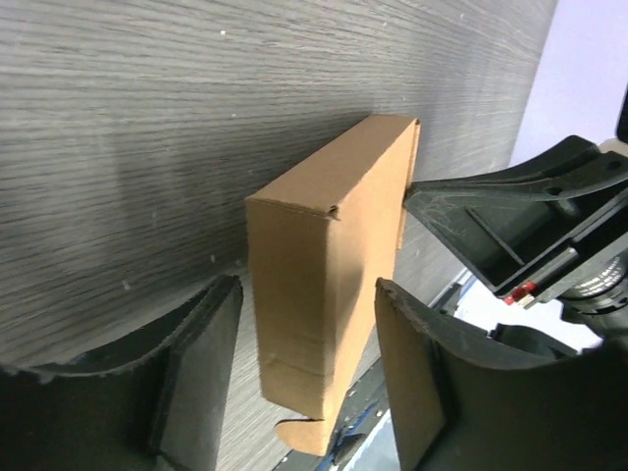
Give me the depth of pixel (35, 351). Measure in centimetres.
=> 10.4 centimetres.
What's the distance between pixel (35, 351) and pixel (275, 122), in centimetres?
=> 10.9 centimetres.
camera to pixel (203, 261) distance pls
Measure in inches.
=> 5.7 inches.
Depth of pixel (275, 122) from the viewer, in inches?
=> 6.0 inches.
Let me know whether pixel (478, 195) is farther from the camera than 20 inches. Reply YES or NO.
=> NO.
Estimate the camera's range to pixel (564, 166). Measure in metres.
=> 0.223 metres.
